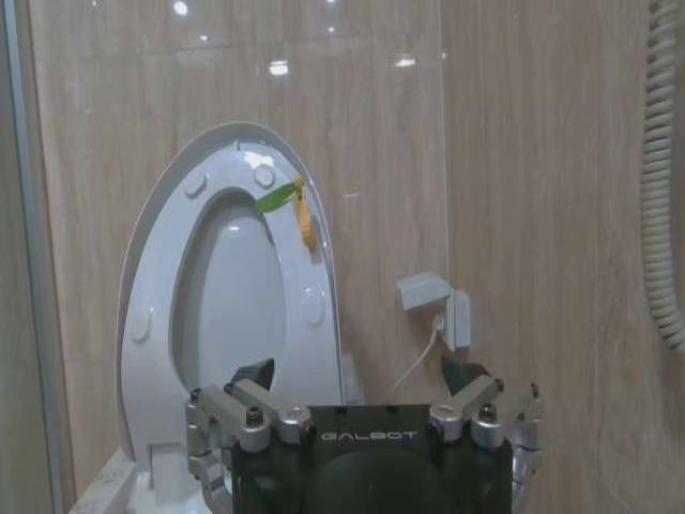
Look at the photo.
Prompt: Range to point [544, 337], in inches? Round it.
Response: 20 inches.

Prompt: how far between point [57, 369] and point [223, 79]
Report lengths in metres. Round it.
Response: 0.75 metres.

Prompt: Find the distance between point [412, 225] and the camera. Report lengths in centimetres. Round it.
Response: 95 centimetres.

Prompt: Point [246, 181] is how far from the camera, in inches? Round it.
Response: 25 inches.

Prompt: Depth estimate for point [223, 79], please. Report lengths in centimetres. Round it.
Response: 91 centimetres.

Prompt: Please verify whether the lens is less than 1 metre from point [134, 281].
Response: Yes.

